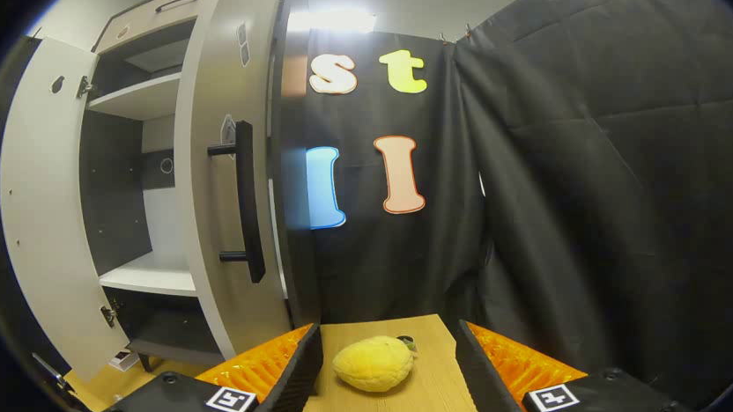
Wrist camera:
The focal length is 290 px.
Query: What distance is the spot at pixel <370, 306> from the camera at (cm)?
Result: 97.9 centimetres
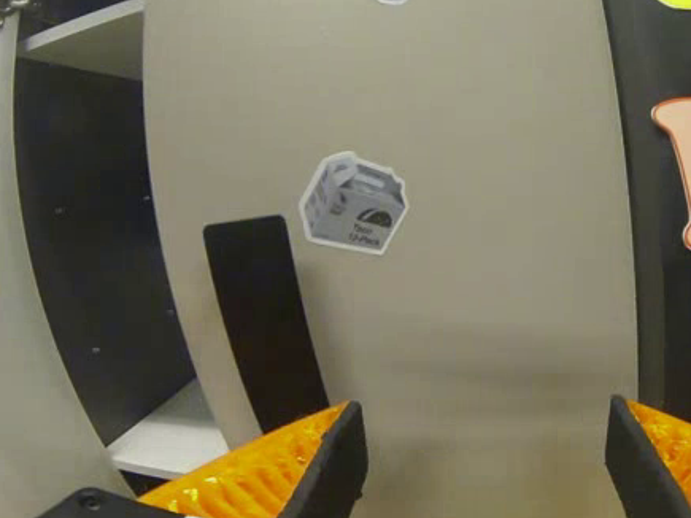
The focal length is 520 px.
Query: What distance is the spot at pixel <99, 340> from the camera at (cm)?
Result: 49.4 centimetres
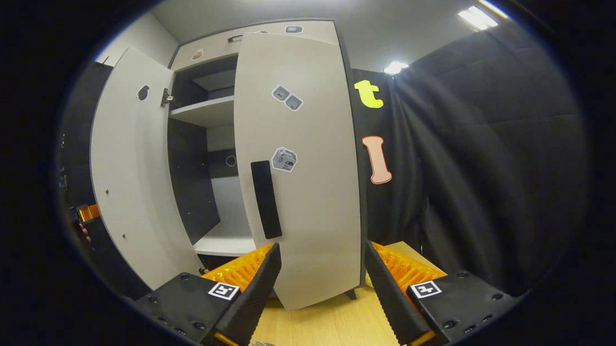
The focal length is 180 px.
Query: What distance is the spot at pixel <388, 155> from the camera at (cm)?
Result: 102.7 centimetres
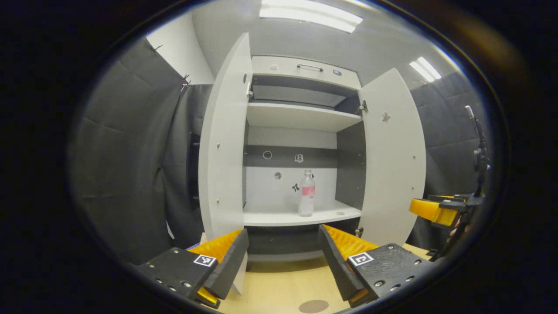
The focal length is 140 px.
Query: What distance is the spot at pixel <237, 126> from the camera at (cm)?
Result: 32.9 centimetres
